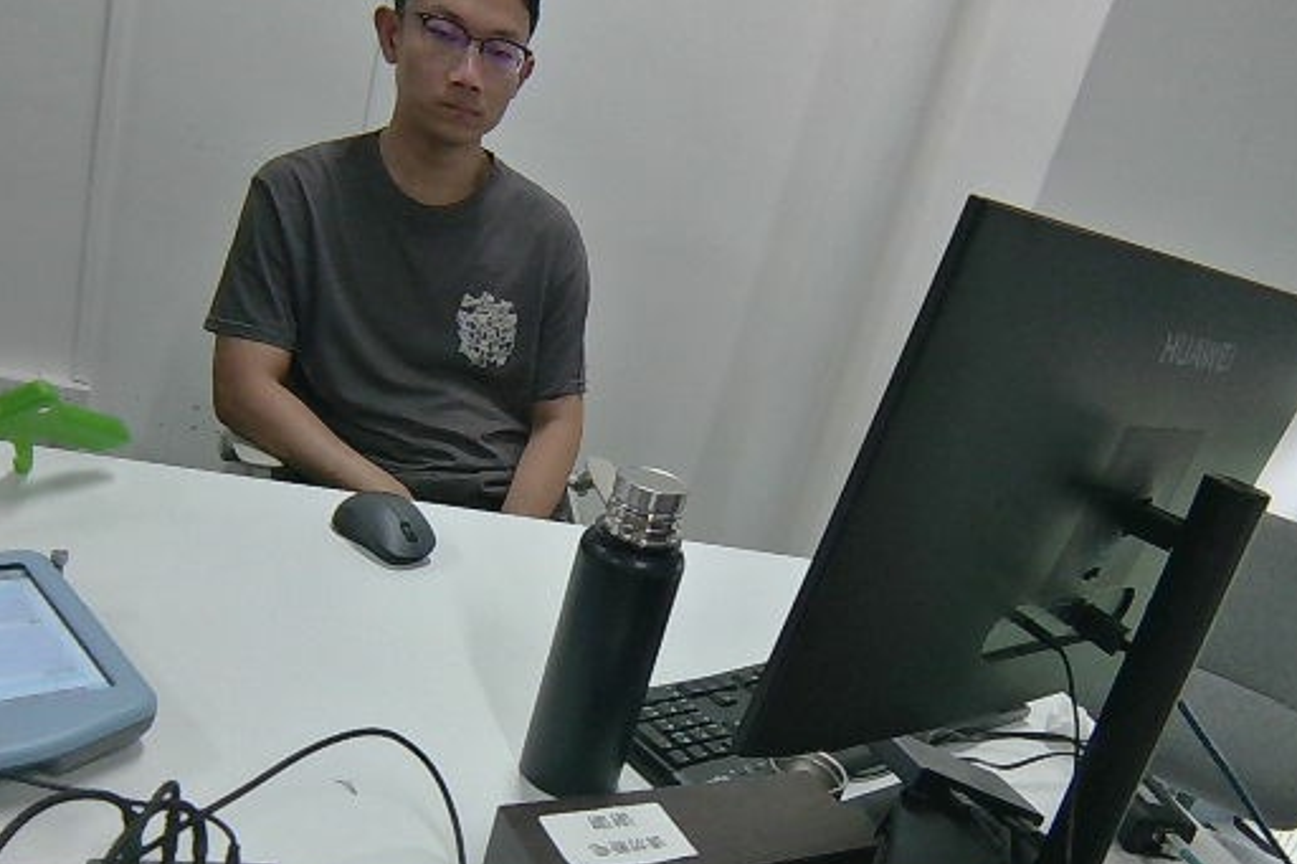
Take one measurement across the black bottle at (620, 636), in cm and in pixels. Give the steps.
Actual span ≈ 6.5 cm
Edge pixels: (560, 618), (657, 647)
Apparent span = sqrt((657 - 560)^2 + (647 - 618)^2) = 101 px
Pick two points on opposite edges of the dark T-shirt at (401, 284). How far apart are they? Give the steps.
Actual span ≈ 46.0 cm
Edge pixels: (257, 177), (552, 396)
Apparent span = sqrt((552 - 257)^2 + (396 - 177)^2) = 367 px
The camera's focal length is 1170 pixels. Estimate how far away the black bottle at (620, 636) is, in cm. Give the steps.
Depth = focal length * actual span / apparent span = 1170 * 6.5 / 101 = 75.3 cm
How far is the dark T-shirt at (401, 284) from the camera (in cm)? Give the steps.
Depth = focal length * actual span / apparent span = 1170 * 46.0 / 367 = 146.6 cm
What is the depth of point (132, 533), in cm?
94.9
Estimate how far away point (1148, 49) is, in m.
1.807
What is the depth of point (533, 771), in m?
0.794
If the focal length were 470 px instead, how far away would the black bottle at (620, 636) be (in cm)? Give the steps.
Depth = focal length * actual span / apparent span = 470 * 6.5 / 101 = 30.2 cm
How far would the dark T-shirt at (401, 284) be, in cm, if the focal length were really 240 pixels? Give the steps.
Depth = focal length * actual span / apparent span = 240 * 46.0 / 367 = 30.1 cm
